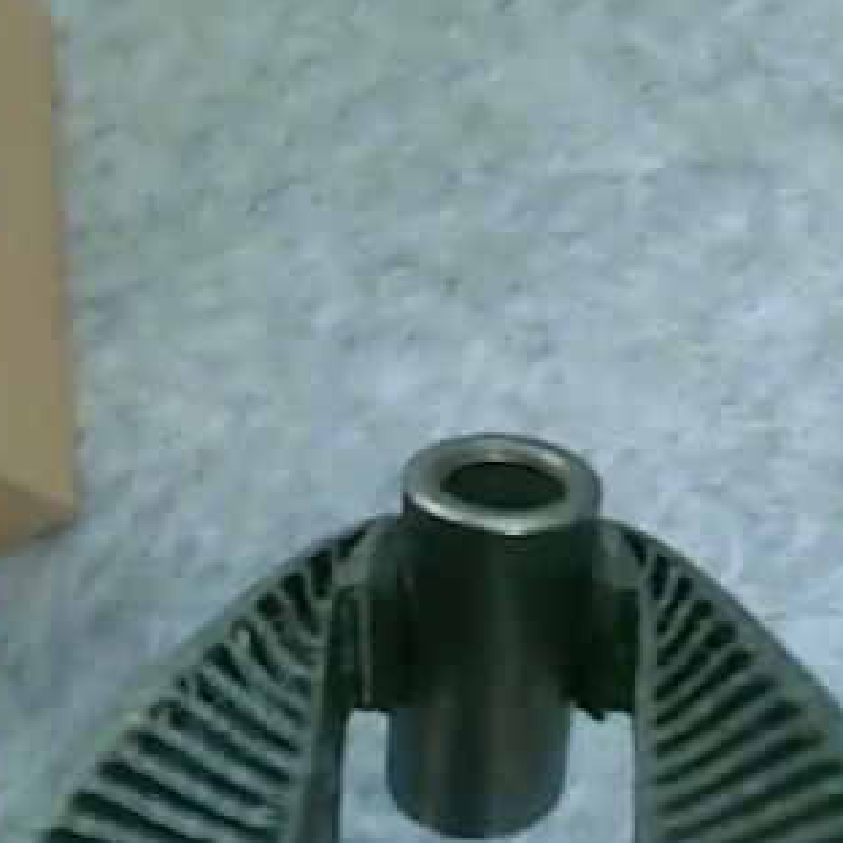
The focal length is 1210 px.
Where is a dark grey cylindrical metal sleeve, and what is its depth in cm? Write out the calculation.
Pixel: (468, 703)
Opposite edges: (455, 836), (507, 437)
Apparent span = √((507 - 455)² + (836 - 437)²) = 402 px
Physical span ≈ 3.9 cm
Depth = focal length × physical span / apparent span = 1210 × 3.9 / 402 = 11.7 cm
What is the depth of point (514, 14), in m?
0.263
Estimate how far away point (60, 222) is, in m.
0.276
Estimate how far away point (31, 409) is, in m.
0.235
